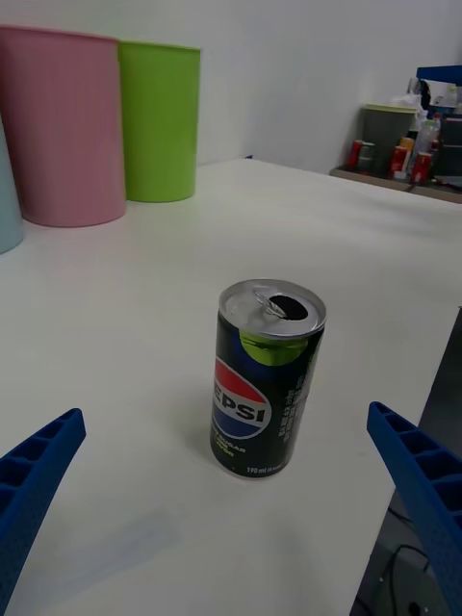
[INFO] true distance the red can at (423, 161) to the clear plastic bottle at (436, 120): 0.324 meters
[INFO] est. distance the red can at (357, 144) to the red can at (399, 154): 0.174 meters
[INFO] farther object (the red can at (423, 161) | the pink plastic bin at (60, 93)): the red can
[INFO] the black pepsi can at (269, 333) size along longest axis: 0.111 meters
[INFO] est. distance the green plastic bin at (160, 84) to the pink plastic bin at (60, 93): 0.161 meters
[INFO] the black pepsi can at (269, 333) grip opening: 0.049 meters
